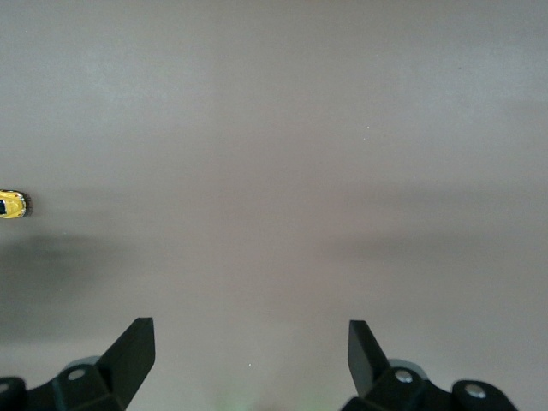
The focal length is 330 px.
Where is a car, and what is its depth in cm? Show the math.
Location: (15, 205)
Edge pixels: (16, 191), (16, 217)
Size in the image = 217 - 191 = 26 px
Actual size ≈ 4.5 cm
Distance = focal length · actual size / size in the image = 330 · 4.5 / 26 = 57.1 cm
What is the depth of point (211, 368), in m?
0.65
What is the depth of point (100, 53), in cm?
51.4
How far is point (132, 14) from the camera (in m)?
0.50
